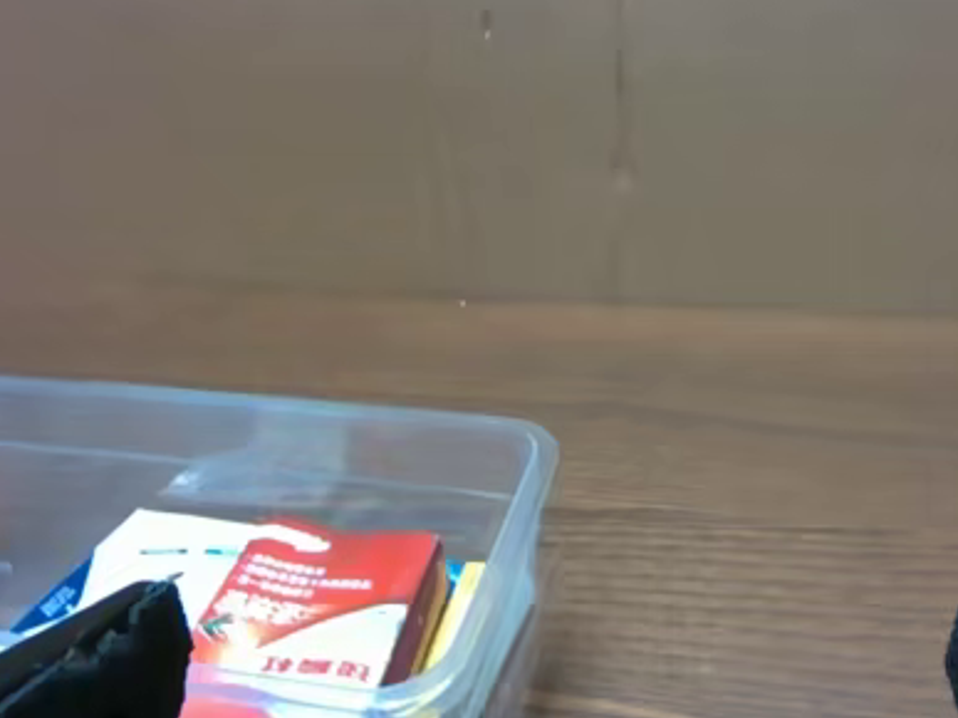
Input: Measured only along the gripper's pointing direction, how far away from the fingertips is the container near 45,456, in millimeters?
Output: 233mm
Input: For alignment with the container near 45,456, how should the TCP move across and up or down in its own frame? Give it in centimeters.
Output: left 23.5cm; down 13.1cm
